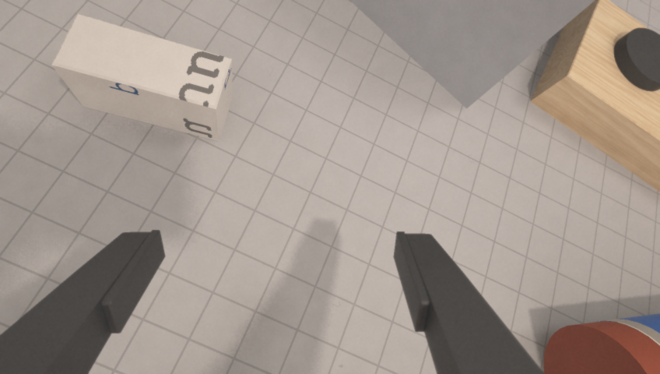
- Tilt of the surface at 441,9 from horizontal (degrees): 90°
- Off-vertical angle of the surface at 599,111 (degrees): 0°
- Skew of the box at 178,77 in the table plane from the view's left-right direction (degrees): 10°
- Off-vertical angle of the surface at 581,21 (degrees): 0°
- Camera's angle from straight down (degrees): 22°
